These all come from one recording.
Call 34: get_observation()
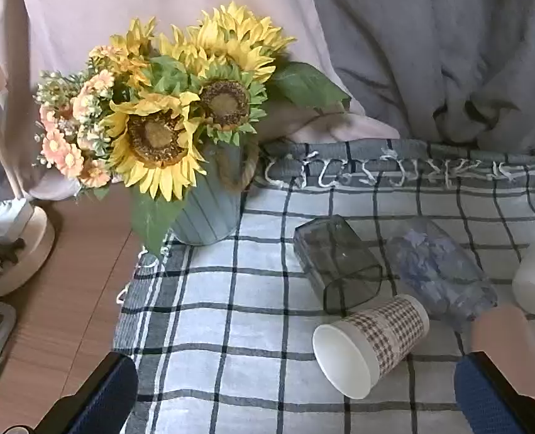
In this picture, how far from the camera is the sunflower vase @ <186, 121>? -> Around 28.4 cm.
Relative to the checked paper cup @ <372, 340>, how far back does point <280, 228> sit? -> 20.6 cm.
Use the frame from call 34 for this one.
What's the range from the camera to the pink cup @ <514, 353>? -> Close to 26.0 cm.
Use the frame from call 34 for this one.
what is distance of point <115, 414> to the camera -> The depth is 8.7 cm.
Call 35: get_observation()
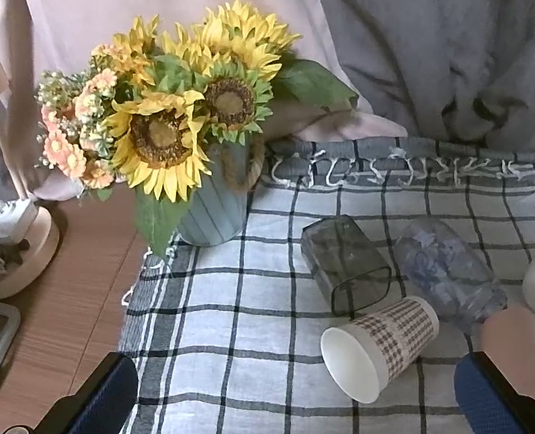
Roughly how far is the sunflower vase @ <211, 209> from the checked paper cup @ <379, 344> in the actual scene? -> It's about 24.2 cm.
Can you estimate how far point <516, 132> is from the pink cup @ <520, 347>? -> They're about 33.6 cm apart.
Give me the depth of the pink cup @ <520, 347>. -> Approximately 26.0 cm.
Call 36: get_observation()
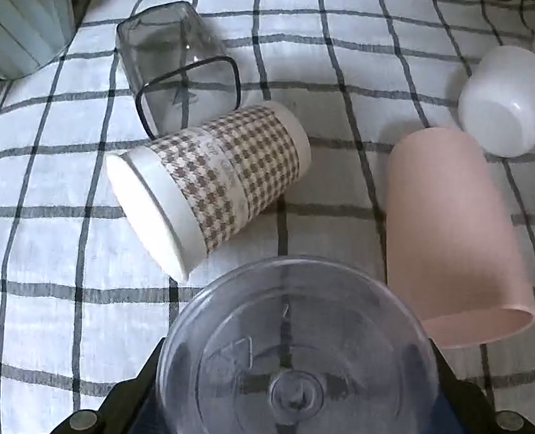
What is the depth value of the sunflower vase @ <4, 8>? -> 22.0 cm or so.
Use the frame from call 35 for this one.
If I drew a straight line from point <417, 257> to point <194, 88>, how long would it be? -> It comes to 25.8 cm.
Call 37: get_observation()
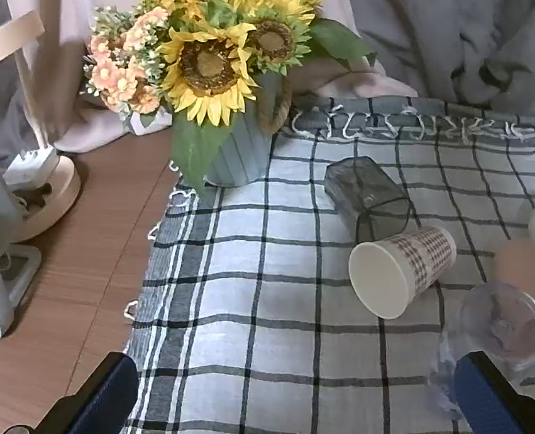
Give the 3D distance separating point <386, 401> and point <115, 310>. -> Roughly 28.8 cm in a straight line.
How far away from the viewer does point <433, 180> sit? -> 48.0 cm or so.
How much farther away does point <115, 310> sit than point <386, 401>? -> 10.2 cm, approximately.
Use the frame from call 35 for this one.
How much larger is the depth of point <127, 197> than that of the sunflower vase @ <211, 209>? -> Around 16.2 cm, I think.
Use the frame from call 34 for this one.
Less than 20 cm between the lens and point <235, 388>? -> No
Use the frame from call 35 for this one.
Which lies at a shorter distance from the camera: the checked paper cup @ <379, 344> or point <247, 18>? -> The checked paper cup @ <379, 344>, I think.
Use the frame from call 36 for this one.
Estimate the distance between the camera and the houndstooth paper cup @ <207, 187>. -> Roughly 16.8 cm from the viewpoint.
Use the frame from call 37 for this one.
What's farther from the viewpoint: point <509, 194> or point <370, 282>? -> That would be point <509, 194>.
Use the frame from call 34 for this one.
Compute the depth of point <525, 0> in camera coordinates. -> Around 32.5 cm.
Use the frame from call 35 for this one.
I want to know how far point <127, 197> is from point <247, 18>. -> 35.2 cm or so.
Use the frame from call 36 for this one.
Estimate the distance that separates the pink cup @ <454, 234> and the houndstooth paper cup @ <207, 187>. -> About 10.9 cm.
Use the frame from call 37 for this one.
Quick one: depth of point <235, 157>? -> I'd estimate 46.8 cm.
